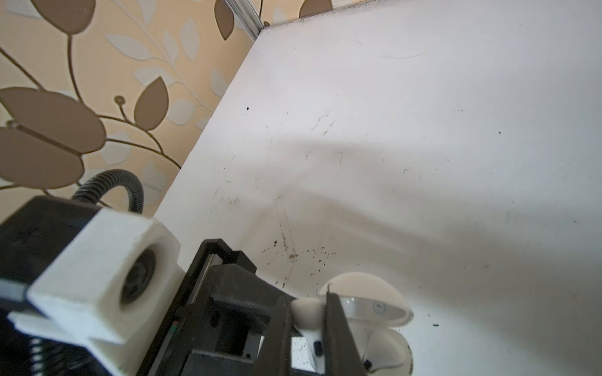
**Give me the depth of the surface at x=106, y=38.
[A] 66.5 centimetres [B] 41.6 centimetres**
[B]

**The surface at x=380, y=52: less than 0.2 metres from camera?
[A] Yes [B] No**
[B]

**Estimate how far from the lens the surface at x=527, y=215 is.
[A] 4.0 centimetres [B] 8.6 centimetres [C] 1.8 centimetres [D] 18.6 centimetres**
[D]

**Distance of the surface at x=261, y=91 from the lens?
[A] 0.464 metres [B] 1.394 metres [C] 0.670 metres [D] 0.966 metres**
[A]

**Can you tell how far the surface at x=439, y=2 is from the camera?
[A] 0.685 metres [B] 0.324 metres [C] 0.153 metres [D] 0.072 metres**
[B]

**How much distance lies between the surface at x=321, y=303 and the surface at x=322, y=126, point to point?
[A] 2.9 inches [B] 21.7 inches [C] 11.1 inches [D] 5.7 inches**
[C]

